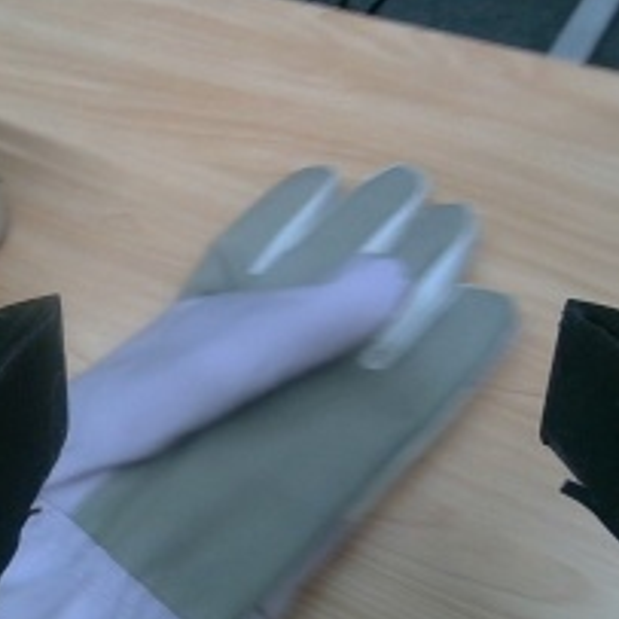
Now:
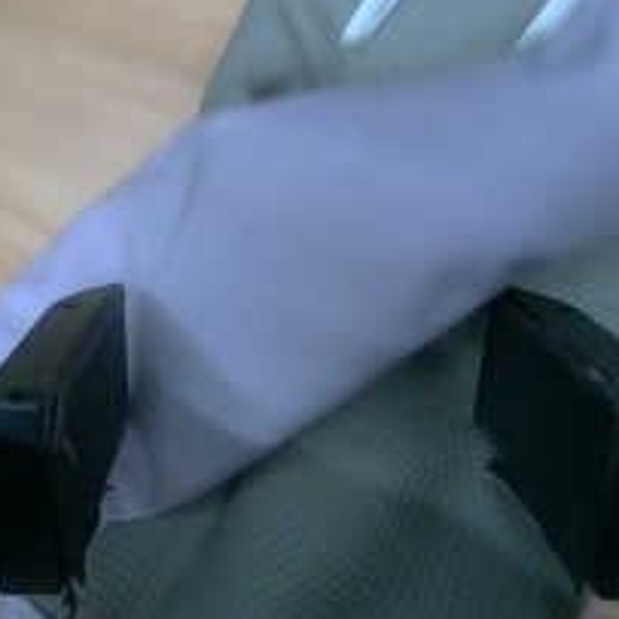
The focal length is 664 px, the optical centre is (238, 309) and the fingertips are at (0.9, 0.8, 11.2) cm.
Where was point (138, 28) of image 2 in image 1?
[148, 256]
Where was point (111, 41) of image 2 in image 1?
[132, 261]
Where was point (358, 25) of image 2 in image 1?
[261, 268]
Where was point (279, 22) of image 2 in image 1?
[219, 263]
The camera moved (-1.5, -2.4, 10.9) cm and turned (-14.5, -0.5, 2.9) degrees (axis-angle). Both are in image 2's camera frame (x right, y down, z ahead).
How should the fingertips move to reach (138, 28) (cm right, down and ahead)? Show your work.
Match in image 1: (148, 256)
Lens distortion: small
With the camera's turn undone = (148, 256) rotated by (14.5, 0.5, -2.9) degrees = (142, 85)
Shift in y = 85 - 28 = 57 px
Pixels from centre = 85 - 309 = -224 px
Depth = (focal length × move down - pixels from centre × move ahead) / shift = (664 × (-2.4) - (-224) × 10.9) / 57 = (-1593.6 - (-2441.6)) / 57 = 848 / 57 = 14.9 cm
Right of the camera = (x - centre x) × depth / focal length = (138 - 238) × 14.9 / 664 = -2.2 cm
Down from the camera = (y - centre y) × depth / focal length = (28 - 309) × 14.9 / 664 = -6.3 cm
From the fingertips = (right, down, depth) - fingertips = (-2.2, -6.3, 14.9) - (0.9, 0.8, 11.2) = (-3.1, -7.1, 3.7) cm
Would closing now pinch that exact spot? no
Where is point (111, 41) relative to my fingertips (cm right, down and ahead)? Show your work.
Match in image 1: (132, 261)
Lens distortion: small
With the camera's turn undone = (132, 261) rotated by (14.5, 0.5, -2.9) degrees = (126, 91)
Shift in y = 91 - 41 = 50 px
Pixels from centre = 91 - 309 = -218 px
Depth = (focal length × move down - pixels from centre × move ahead) / shift = (664 × (-2.4) - (-218) × 10.9) / 50 = (-1593.6 - (-2376.2)) / 50 = 782.6 / 50 = 15.7 cm
Right of the camera = (x - centre x) × depth / focal length = (111 - 238) × 15.7 / 664 = -3.0 cm
Down from the camera = (y - centre y) × depth / focal length = (41 - 309) × 15.7 / 664 = -6.3 cm
From the fingertips = (right, down, depth) - fingertips = (-3.0, -6.3, 15.7) - (0.9, 0.8, 11.2) = (-3.9, -7.1, 4.5) cm
Would closing now pinch that exact spot? no
